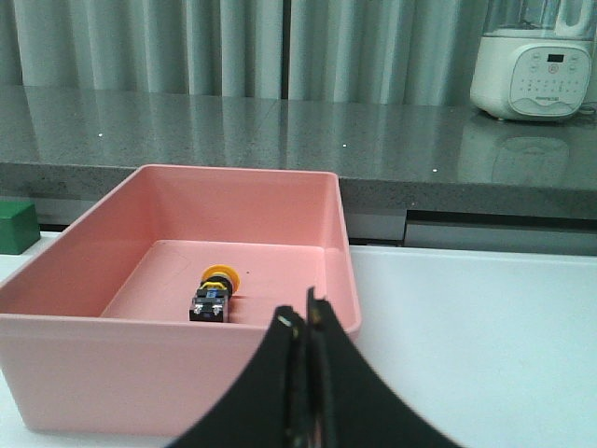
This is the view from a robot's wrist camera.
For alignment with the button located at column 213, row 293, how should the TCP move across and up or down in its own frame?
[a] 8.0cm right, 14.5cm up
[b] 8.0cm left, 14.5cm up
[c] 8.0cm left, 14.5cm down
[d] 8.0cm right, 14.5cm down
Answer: c
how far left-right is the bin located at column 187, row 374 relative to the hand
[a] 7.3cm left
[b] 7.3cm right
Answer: a
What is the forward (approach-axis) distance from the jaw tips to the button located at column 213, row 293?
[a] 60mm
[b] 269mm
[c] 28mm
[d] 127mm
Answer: b
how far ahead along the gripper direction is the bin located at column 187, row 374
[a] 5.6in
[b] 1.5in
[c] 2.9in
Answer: a
